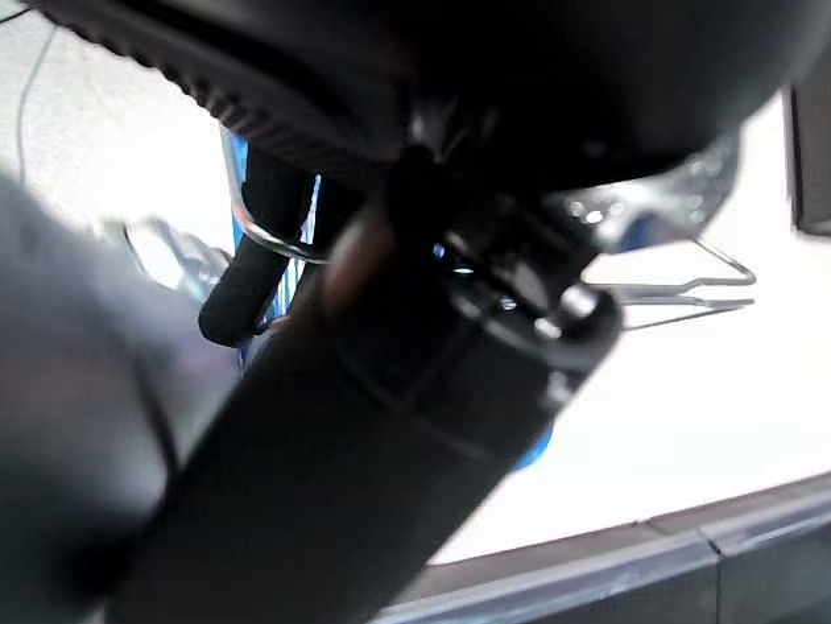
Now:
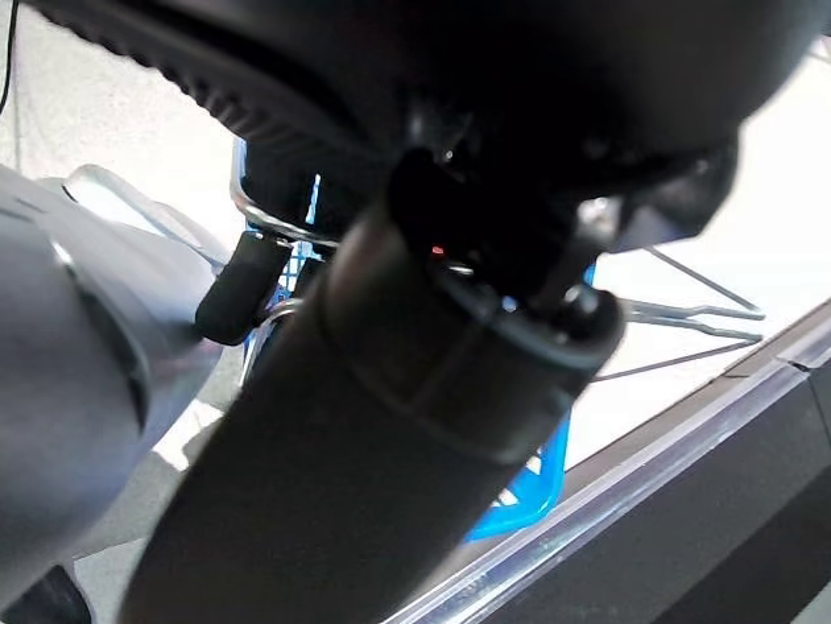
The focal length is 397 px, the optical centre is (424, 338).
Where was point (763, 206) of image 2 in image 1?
[742, 381]
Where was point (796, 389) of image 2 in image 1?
[702, 569]
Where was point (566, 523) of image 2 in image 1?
[439, 616]
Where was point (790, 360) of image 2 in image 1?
[709, 538]
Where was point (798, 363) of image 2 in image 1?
[715, 544]
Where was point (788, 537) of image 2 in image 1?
out of view
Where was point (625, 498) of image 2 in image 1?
[503, 614]
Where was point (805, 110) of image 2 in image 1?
[816, 307]
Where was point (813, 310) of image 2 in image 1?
[752, 493]
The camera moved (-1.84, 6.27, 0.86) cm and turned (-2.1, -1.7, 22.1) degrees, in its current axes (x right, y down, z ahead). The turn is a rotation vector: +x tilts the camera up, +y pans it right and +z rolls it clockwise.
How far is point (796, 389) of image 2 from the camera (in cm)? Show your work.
Same point in image 1: (702, 569)
Lens distortion: small
With the camera's turn undone = (702, 569) rotated by (2.1, 1.7, -22.1) degrees = (780, 432)
Shift in y = 432 - 389 = 43 px
Pixels from centre = 432 - 338 = 94 px
Depth = (focal length * move down - pixels from centre * move ahead) / shift = (397 * 6.27 - 94 * 0.86) / 43 = (2489.19 - 80.84) / 43 = 2408.35 / 43 = 56.0 cm
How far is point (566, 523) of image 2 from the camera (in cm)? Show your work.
Same point in image 1: (439, 616)
Lens distortion: small
With the camera's turn undone = (439, 616) rotated by (2.1, 1.7, -22.1) degrees = (549, 569)
Shift in y = 569 - 523 = 46 px
Pixels from centre = 569 - 338 = 231 px
Depth = (focal length * move down - pixels from centre * move ahead) / shift = (397 * 6.27 - 231 * 0.86) / 46 = (2489.19 - 198.66) / 46 = 2290.53 / 46 = 49.8 cm
